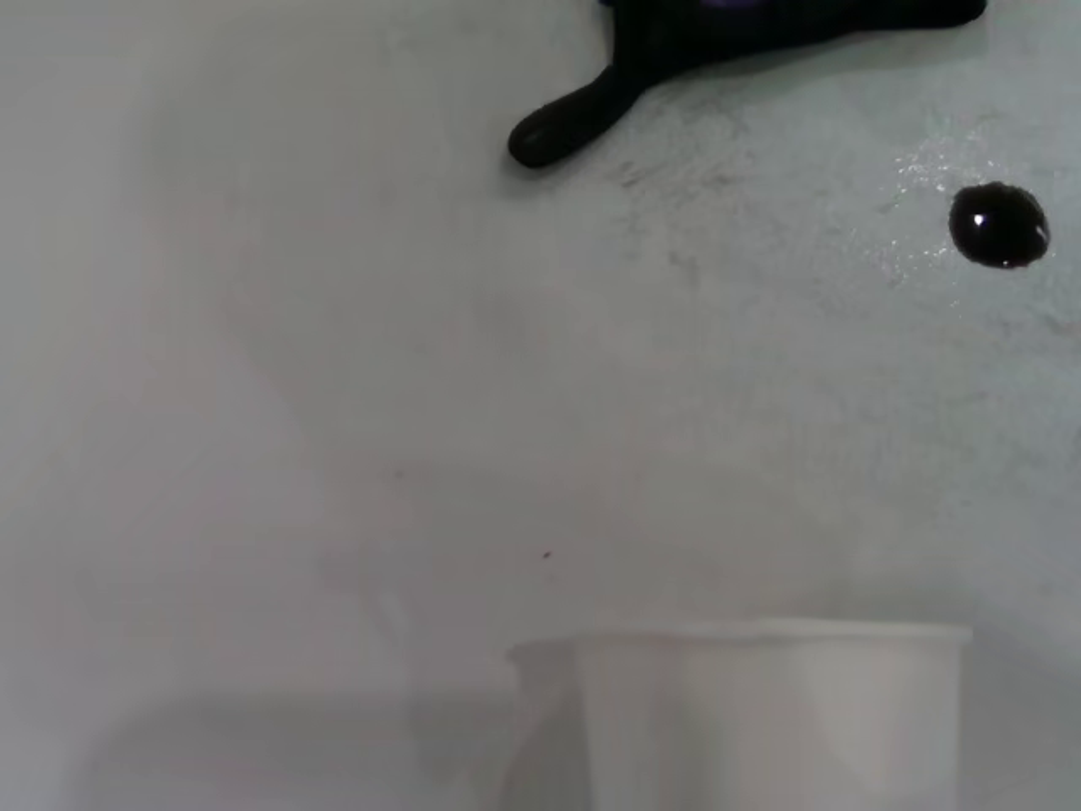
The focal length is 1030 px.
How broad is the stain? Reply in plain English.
The width across the stain works out to 2.5 centimetres.
